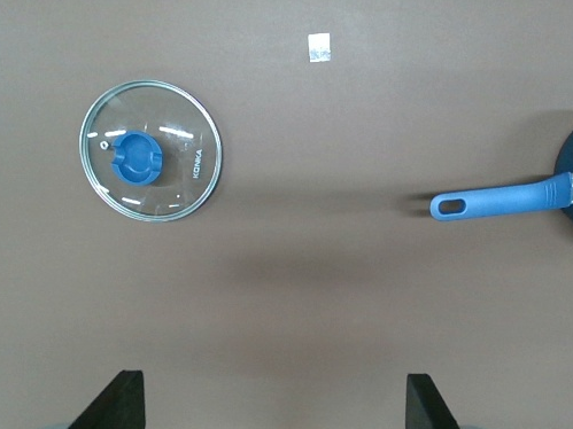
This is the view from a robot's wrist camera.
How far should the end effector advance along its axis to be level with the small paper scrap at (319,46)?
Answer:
I'd say 36.7 cm.
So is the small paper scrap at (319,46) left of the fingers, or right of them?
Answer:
The small paper scrap at (319,46)? right.
